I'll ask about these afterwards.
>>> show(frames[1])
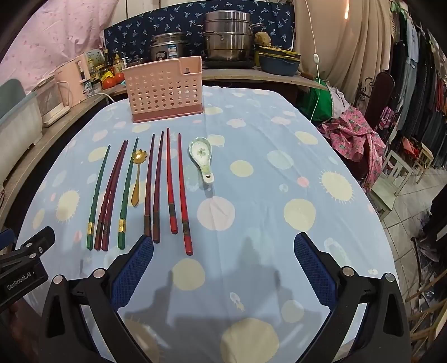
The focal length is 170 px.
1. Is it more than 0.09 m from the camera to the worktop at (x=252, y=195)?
yes
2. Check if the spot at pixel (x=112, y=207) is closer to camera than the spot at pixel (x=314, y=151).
yes
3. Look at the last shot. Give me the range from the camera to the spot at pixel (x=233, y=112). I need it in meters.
0.403
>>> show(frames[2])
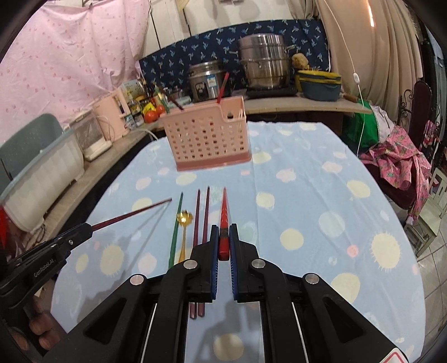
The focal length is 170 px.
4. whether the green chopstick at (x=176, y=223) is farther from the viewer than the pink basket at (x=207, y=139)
no
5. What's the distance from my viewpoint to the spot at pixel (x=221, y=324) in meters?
0.152
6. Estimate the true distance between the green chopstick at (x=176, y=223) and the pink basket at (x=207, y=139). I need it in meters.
0.191
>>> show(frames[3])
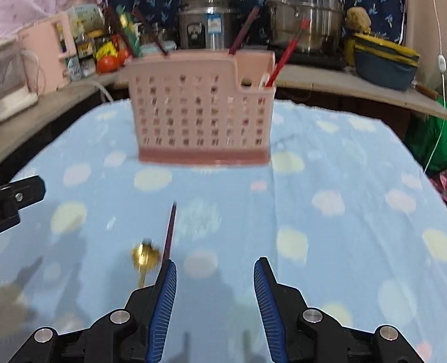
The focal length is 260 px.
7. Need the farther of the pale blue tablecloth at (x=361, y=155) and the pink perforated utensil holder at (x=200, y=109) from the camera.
pale blue tablecloth
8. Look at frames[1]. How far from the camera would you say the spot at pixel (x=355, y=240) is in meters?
0.173
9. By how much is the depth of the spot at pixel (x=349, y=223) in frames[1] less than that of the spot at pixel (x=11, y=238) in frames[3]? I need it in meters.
0.048
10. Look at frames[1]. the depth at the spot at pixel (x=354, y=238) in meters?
0.175
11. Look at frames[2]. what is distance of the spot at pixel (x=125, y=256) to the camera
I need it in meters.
0.245
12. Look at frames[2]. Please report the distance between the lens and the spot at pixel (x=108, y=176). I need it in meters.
0.496
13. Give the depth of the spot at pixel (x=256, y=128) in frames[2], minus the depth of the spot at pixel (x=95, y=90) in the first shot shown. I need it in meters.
-0.140
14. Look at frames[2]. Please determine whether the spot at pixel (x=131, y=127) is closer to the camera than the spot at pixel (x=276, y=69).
no
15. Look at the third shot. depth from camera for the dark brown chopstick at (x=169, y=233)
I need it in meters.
0.253
